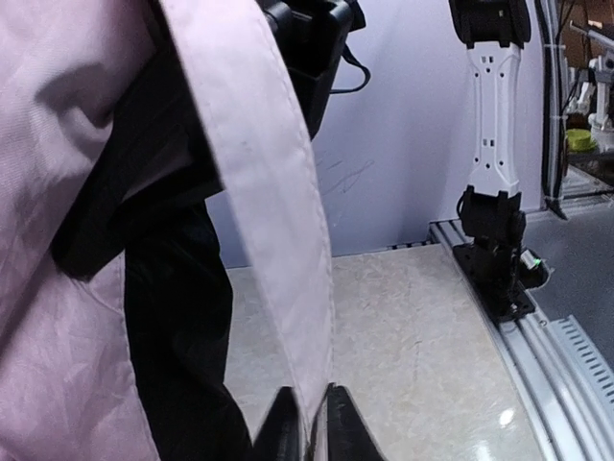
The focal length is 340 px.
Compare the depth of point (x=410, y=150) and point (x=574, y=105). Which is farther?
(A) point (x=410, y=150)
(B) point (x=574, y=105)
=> (B)
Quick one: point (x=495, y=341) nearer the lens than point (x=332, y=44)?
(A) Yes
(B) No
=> (B)
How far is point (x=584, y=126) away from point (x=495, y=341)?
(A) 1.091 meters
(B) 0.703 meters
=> (A)
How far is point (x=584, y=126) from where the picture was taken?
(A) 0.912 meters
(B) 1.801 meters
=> (A)
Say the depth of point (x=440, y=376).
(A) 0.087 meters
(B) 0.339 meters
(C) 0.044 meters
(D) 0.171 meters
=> (B)
